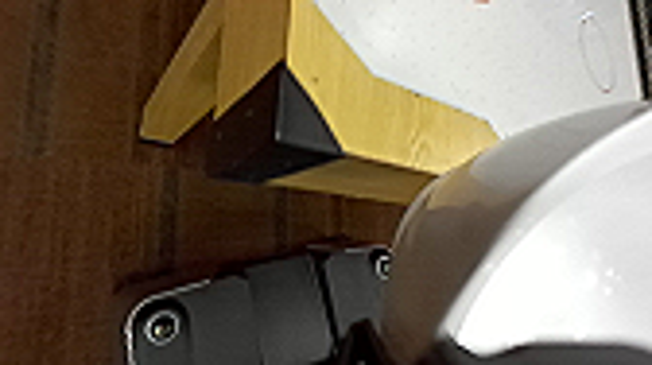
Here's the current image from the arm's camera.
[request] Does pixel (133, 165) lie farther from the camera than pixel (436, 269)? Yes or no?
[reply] Yes.
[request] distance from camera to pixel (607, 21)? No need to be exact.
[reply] About 0.66 metres.
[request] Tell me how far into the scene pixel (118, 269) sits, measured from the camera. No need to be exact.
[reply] About 0.83 metres.
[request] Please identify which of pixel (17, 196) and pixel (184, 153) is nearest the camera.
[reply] Pixel (17, 196).
